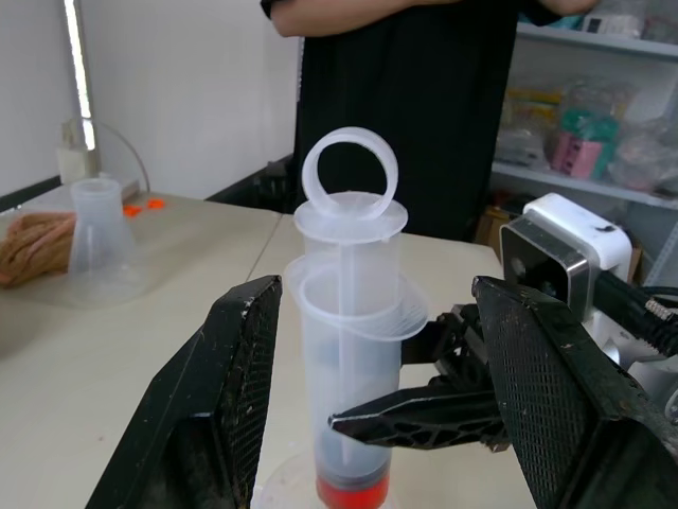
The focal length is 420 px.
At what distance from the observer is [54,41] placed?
2.785 ft

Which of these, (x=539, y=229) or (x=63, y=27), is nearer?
(x=539, y=229)

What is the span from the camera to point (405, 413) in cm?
15.1

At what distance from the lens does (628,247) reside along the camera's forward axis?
0.151 metres

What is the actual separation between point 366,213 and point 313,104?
73.7 centimetres

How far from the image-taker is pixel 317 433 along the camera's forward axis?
174 mm

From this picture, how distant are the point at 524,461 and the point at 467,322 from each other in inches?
4.82

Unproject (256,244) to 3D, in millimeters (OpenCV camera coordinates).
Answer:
(-125, -20, 648)

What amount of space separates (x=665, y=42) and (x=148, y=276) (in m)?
1.613

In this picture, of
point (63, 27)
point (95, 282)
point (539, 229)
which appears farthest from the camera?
point (63, 27)

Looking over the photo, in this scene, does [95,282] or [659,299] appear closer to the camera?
[659,299]

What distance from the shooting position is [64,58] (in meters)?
0.877

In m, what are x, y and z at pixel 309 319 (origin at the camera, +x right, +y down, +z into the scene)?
(-0.010, 0.022, 0.147)

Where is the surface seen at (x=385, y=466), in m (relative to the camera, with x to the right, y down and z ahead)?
(0.021, 0.093, 0.184)

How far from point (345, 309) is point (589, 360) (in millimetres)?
84

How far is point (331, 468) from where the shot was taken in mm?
177

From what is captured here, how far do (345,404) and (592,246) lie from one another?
0.109 metres

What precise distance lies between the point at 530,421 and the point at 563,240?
111 millimetres

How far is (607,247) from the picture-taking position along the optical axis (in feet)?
0.494

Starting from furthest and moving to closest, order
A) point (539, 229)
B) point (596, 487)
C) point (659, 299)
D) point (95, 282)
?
point (95, 282), point (539, 229), point (659, 299), point (596, 487)

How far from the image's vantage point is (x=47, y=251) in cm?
47.1

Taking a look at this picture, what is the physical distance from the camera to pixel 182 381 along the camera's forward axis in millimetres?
63
